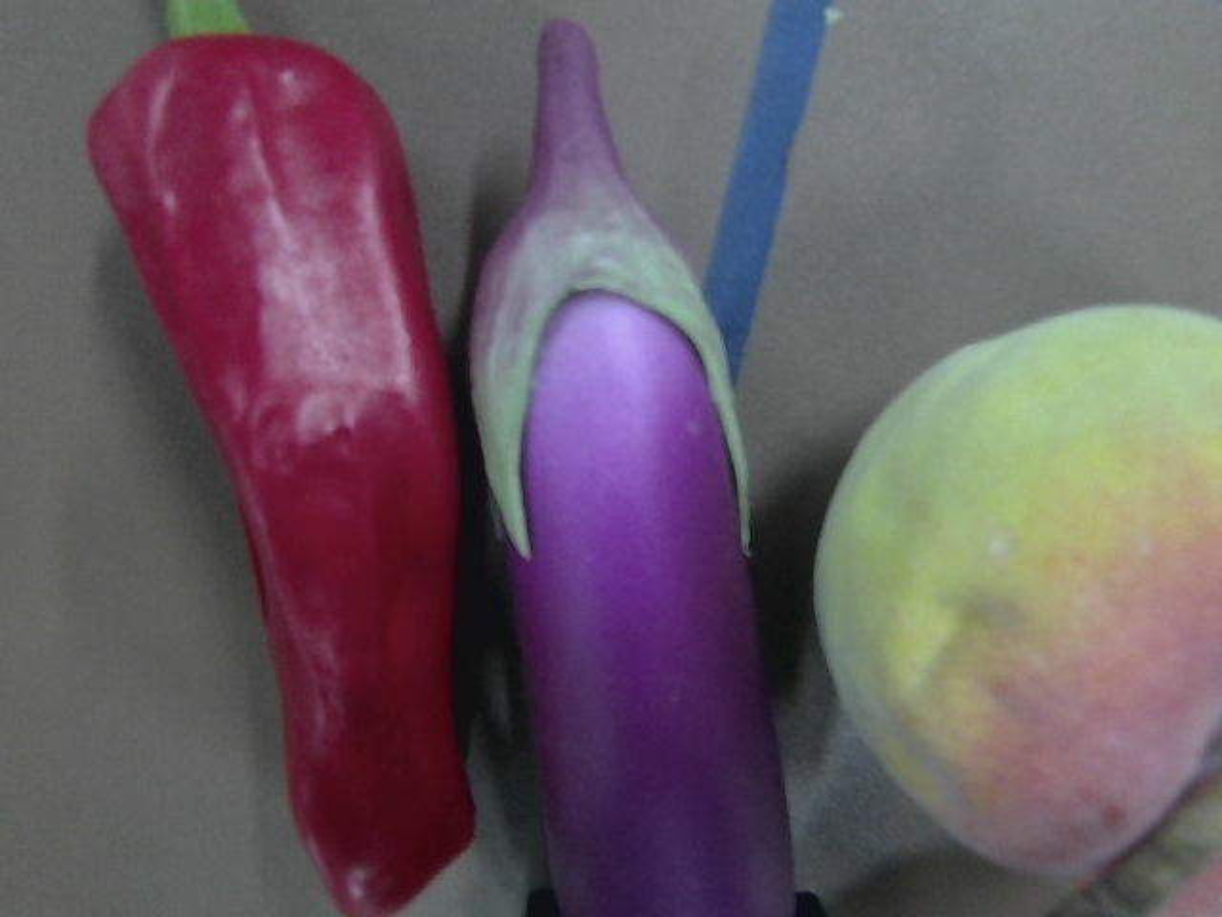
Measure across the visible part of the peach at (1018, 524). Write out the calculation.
Actual span ~ 6.6 cm
Edge pixels: (1018, 331), (1018, 868)
Span in the image = 868 - 331 = 537 px
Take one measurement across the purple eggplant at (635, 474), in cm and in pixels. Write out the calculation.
Actual span ~ 3.5 cm
Edge pixels: (496, 498), (741, 457)
Span in the image = sqrt((741 - 496)**2 + (498 - 457)**2) = 248 px
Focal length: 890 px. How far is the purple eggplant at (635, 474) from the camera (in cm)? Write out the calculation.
Distance from the camera = focal length * actual span / span in the image = 890 * 3.5 / 248 = 12.6 cm
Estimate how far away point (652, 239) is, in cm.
12.1
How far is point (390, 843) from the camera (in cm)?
14.0
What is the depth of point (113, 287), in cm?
15.2
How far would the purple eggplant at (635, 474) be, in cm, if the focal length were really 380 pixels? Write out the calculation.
Distance from the camera = focal length * actual span / span in the image = 380 * 3.5 / 248 = 5.4 cm
